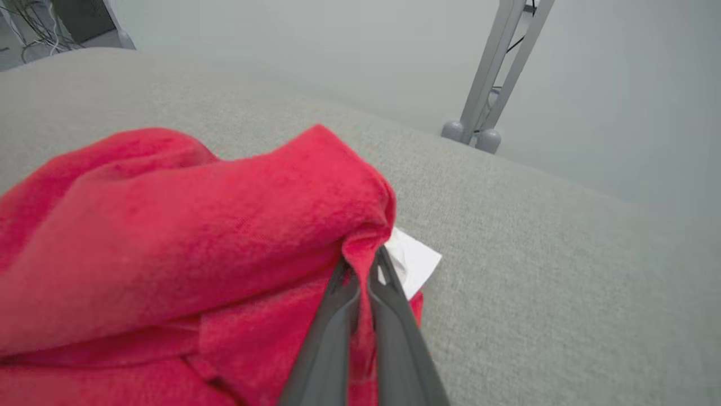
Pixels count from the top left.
**What's the z-distance of point x=650, y=217 from the camera in inches? Roughly is fine.**
The distance between the camera and point x=650, y=217 comes out to 10 in.

**Depth comparison between point x=609, y=274 and point x=183, y=118: which is farther?**
Seen from the camera, of point x=609, y=274 and point x=183, y=118 the further one is point x=183, y=118.

**If I'm looking through this camera, how far away is point x=586, y=371 in inches? Roughly is fine.**
Seen from the camera, point x=586, y=371 lies at a depth of 6 in.

**What's the distance from my viewpoint to point x=472, y=111 in inches? Roughly is fine.**
Seen from the camera, point x=472, y=111 lies at a depth of 21 in.

**Depth check: is point x=526, y=248 in front of point x=345, y=109 from the camera's point of view? (yes/no)**
yes

